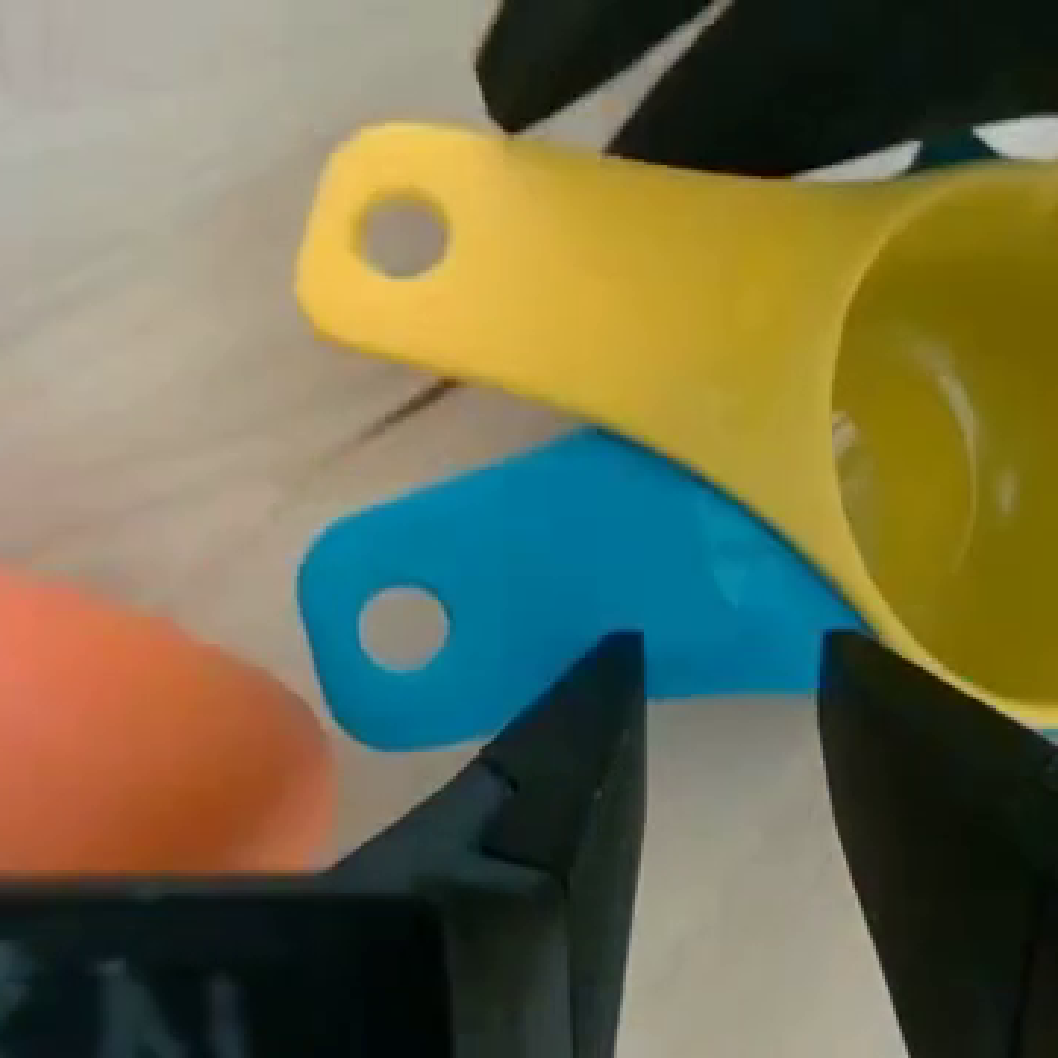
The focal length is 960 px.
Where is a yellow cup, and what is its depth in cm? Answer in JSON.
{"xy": [915, 351], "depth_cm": 17.4}
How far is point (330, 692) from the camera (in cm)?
11.7
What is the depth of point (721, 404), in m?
0.119
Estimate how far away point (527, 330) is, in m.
0.116
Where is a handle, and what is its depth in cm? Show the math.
Location: (574, 545)
Edge pixels: (302, 619), (782, 546)
Span in the image = sqrt((782 - 302)^2 + (619 - 546)^2) = 486 px
Actual span: about 6.0 cm
Distance from the camera = focal length * actual span / span in the image = 960 * 6.0 / 486 = 11.9 cm
